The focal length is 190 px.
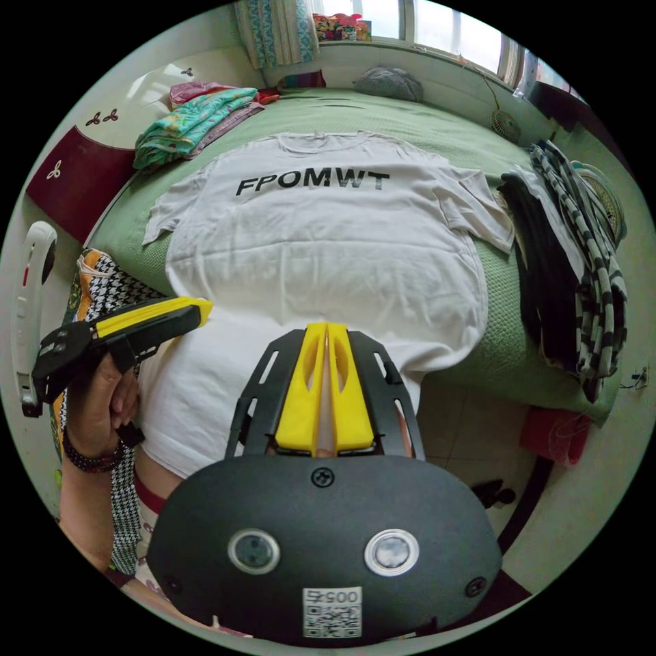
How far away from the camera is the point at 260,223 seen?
238mm

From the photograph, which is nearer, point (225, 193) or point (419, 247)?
point (419, 247)

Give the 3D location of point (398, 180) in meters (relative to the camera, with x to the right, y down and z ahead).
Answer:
(0.114, -0.237, 0.234)

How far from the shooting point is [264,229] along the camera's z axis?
234mm

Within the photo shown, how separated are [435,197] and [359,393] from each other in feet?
0.995

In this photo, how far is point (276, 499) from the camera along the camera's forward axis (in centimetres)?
3.8

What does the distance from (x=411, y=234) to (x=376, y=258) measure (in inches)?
2.54

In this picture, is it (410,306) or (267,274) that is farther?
(267,274)

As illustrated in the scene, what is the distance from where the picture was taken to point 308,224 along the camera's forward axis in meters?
0.224

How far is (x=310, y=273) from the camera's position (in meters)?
0.213

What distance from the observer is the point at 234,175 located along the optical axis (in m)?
0.267

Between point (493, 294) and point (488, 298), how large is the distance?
1.2cm

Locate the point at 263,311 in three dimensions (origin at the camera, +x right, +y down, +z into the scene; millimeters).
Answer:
(-80, -24, 232)

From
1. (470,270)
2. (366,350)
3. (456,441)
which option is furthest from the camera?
(456,441)

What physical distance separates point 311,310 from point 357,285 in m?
0.059

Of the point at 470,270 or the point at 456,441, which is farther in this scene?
the point at 456,441

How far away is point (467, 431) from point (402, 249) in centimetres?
67.8

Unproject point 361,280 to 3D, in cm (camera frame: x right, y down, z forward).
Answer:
(3.9, -5.5, 20.3)

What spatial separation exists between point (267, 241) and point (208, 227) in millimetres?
128

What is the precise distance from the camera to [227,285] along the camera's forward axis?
0.240 metres

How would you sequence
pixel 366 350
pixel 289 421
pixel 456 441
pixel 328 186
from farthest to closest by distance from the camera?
pixel 456 441 > pixel 328 186 > pixel 366 350 > pixel 289 421

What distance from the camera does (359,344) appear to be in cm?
9.9

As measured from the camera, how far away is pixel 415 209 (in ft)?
0.728
